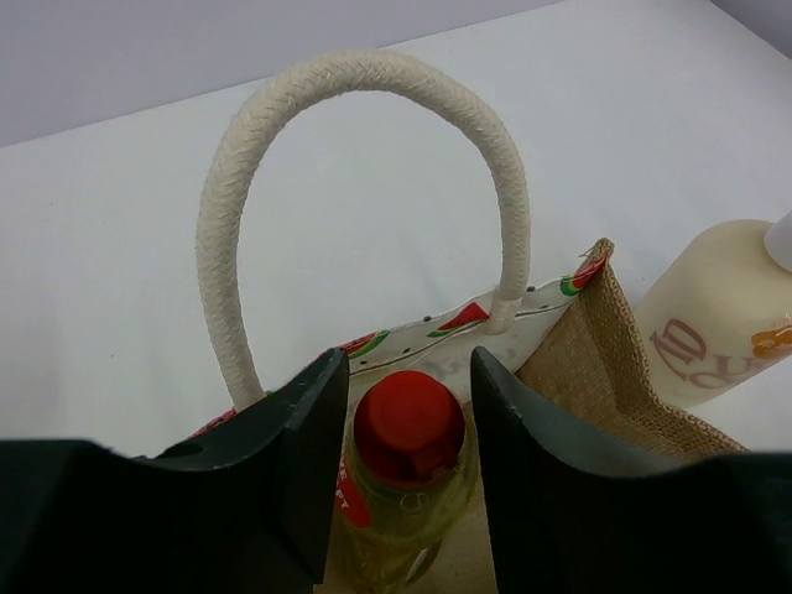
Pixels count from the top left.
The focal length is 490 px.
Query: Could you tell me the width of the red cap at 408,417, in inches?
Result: Probably around 1.1 inches.
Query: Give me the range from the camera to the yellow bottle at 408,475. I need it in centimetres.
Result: Looks like 12.0 centimetres.
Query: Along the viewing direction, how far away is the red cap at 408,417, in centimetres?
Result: Close to 11.9 centimetres.
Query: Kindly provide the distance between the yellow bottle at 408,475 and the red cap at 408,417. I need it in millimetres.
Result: Around 15 millimetres, point to point.
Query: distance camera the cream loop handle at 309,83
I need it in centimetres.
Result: 10.7 centimetres or so.
